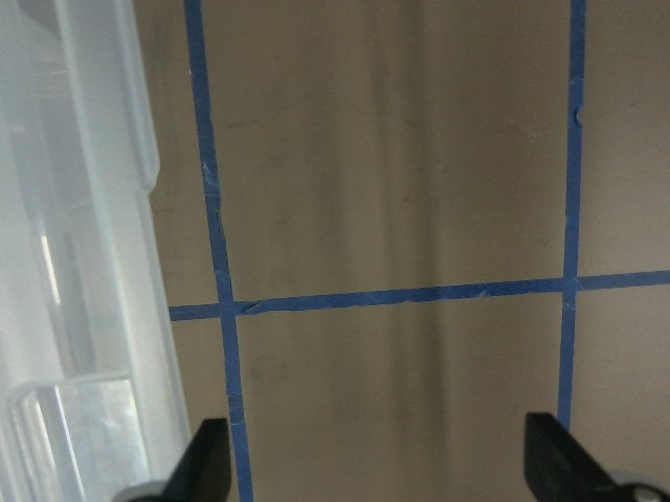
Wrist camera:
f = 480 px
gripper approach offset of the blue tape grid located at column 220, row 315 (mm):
167
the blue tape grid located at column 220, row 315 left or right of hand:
left
